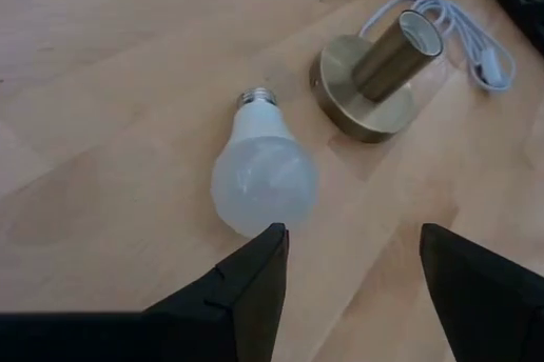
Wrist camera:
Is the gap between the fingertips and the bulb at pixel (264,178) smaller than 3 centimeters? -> nope
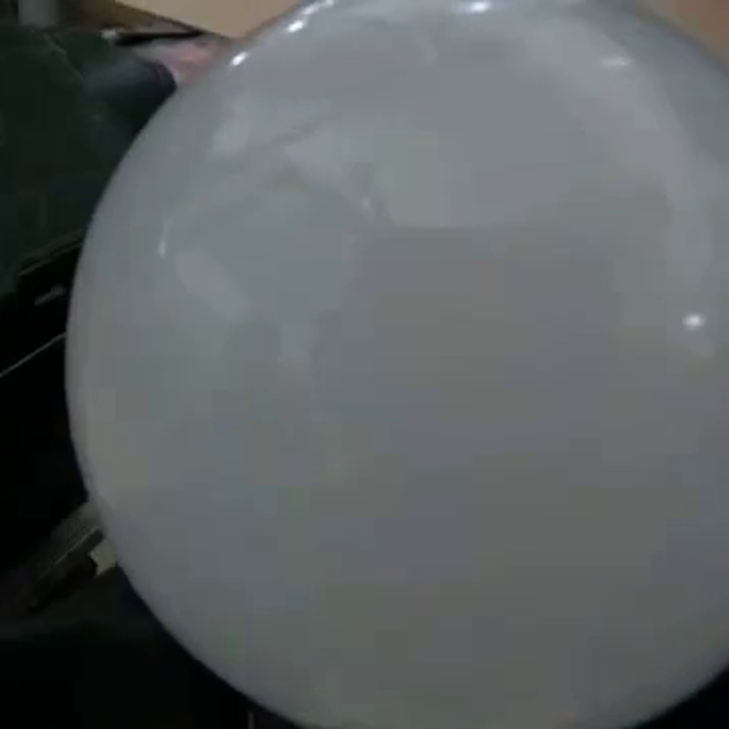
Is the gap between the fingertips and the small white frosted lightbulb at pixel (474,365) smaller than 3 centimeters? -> nope
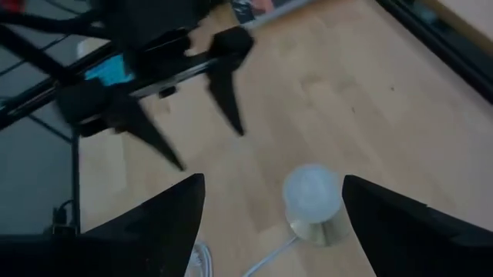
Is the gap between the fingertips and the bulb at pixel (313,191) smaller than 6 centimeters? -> nope
